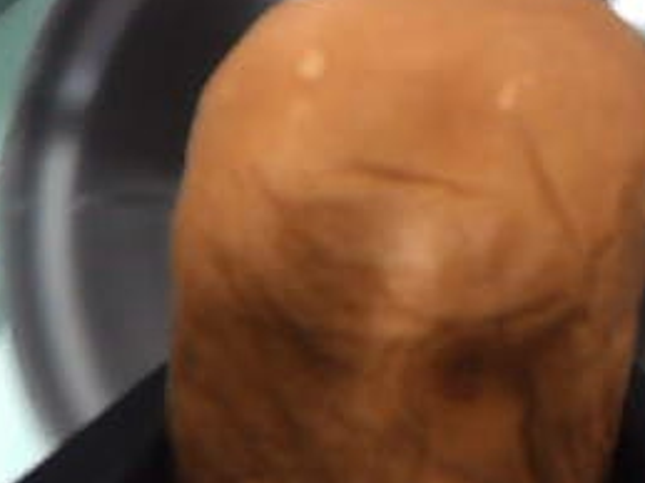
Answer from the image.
depth from camera for the spot at (541, 118) 9.1 centimeters.
Find the potato and give the pixel. If it isn't there, say 'NOT_FOUND'. (422, 329)
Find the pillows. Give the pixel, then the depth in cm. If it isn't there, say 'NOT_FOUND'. NOT_FOUND
